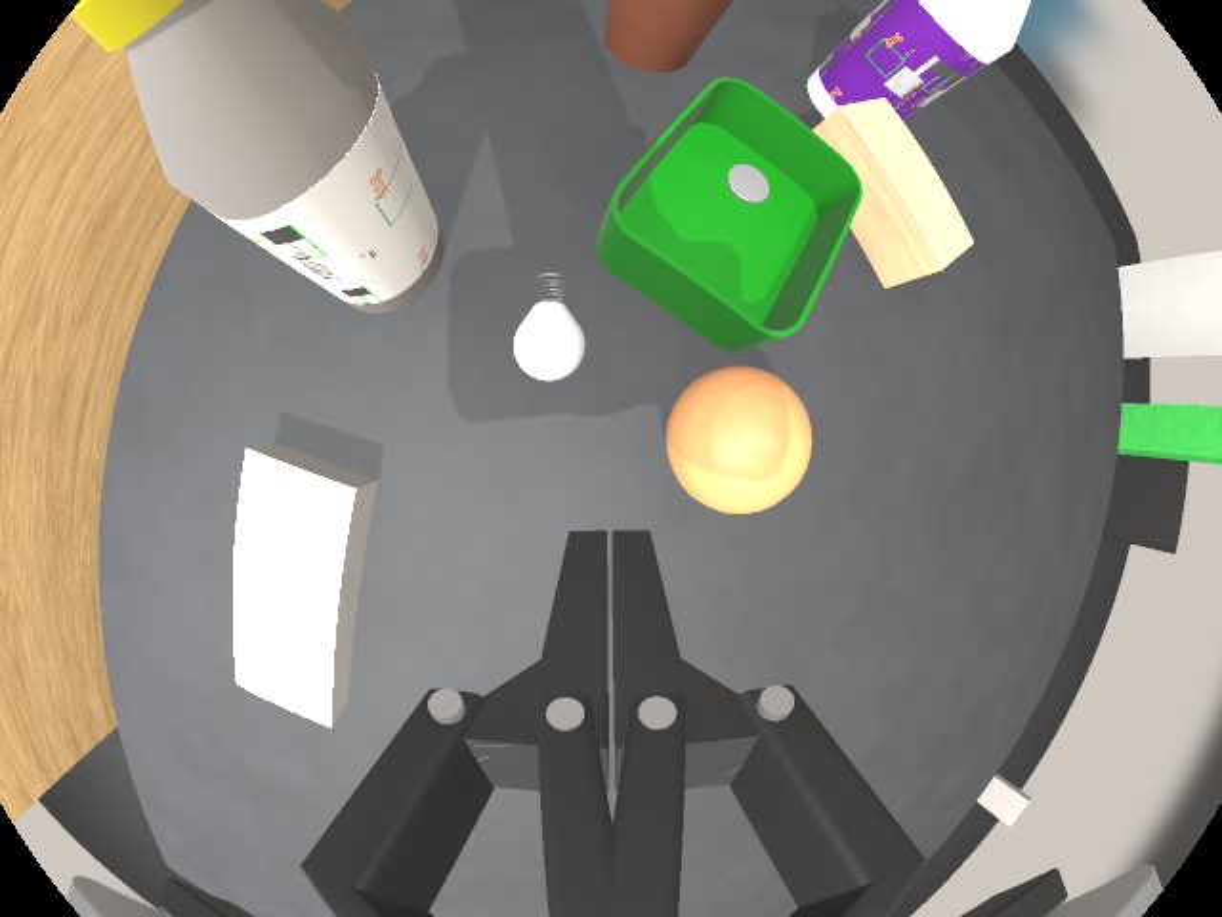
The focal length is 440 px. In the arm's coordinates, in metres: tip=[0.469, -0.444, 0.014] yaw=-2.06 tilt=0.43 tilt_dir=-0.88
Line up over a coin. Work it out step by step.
Coin: at (747, 184)
Spot straight below the gripper: (570, 493)
Gap right in the picture: about 0.087 m
Gap up in the picture: about 0.150 m
Picture right, in the arm's axes = (cos(yaw), sin(yaw)) = (cos(-2.06), sin(-2.06)) = (-0.470, -0.883)
Picture up, in the arm's axes = (-sin(yaw), cos(yaw)) = (0.883, -0.470)
Move = gap right * picture right + gap up * picture up = 0.087 * (-0.470, -0.883) + 0.150 * (0.883, -0.470) = (0.092, -0.147) m
Goal = tip + move = (0.469, -0.444) + (0.092, -0.147) = (0.561, -0.591) m
Length of the move = sqrt(0.092^2 + (-0.147)^2) = 0.173 m
Lined up already (within 0.02 m)? 0.173 >= 0.02, so no
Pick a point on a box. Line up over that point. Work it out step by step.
Box: at (298, 577)
Spot straight below the gripper: (570, 493)
Gap right in the picture: about -0.113 m
Gap up in the picture: about -0.028 m
Picture right, in the arm's axes = (cos(yaw), sin(yaw)) = (cos(-2.06), sin(-2.06)) = (-0.470, -0.883)
Picture up, in the arm's axes = (-sin(yaw), cos(yaw)) = (0.883, -0.470)
Move = gap right * picture right + gap up * picture up = -0.113 * (-0.470, -0.883) + (-0.028) * (0.883, -0.470) = (0.028, 0.113) m
Goal = tip + move = (0.469, -0.444) + (0.028, 0.113) = (0.497, -0.331) m
Length of the move = sqrt(0.028^2 + 0.113^2) = 0.116 m
Lined up already (within 0.02 m)? 0.116 >= 0.02, so no
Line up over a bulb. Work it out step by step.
Bulb: at (548, 333)
Spot straight below the gripper: (570, 493)
Gap right in the picture: about -0.009 m
Gap up in the picture: about 0.062 m
Picture right, in the arm's axes = (cos(yaw), sin(yaw)) = (cos(-2.06), sin(-2.06)) = (-0.470, -0.883)
Picture up, in the arm's axes = (-sin(yaw), cos(yaw)) = (0.883, -0.470)
Move = gap right * picture right + gap up * picture up = -0.009 * (-0.470, -0.883) + 0.062 * (0.883, -0.470) = (0.059, -0.021) m
Goal = tip + move = (0.469, -0.444) + (0.059, -0.021) = (0.528, -0.465) m
Length of the move = sqrt(0.059^2 + (-0.021)^2) = 0.063 m
Lined up already (within 0.02 m)? 0.063 >= 0.02, so no
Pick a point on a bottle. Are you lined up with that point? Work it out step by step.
Bottle: at (294, 151)
Spot straight below the gripper: (570, 493)
Gap right in the picture: about -0.065 m
Gap up in the picture: about 0.086 m
Picture right, in the arm's axes = (cos(yaw), sin(yaw)) = (cos(-2.06), sin(-2.06)) = (-0.470, -0.883)
Picture up, in the arm's axes = (-sin(yaw), cos(yaw)) = (0.883, -0.470)
Move = gap right * picture right + gap up * picture up = -0.065 * (-0.470, -0.883) + 0.086 * (0.883, -0.470) = (0.106, 0.017) m
Goal = tip + move = (0.469, -0.444) + (0.106, 0.017) = (0.575, -0.427) m
Length of the move = sqrt(0.106^2 + 0.017^2) = 0.107 m
Lined up (within 0.02 m)? 0.107 >= 0.02, so no
